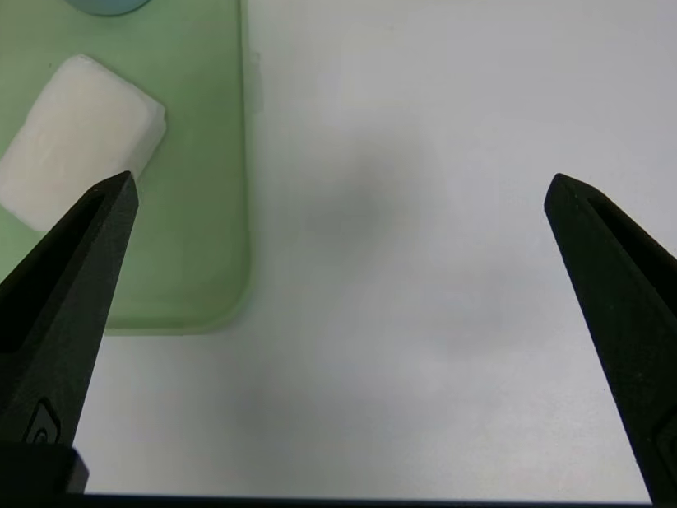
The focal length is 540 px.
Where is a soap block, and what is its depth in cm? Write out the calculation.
Pixel: (89, 136)
Endpoints: (31, 227), (124, 79)
Size in the image = sqrt((124 - 31)^2 + (227 - 79)^2) = 175 px
Physical size ≈ 8.5 cm
Depth = focal length * physical size / size in the image = 540 * 8.5 / 175 = 26.2 cm
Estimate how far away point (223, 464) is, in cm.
26.2
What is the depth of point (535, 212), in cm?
25.1
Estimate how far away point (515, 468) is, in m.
0.241
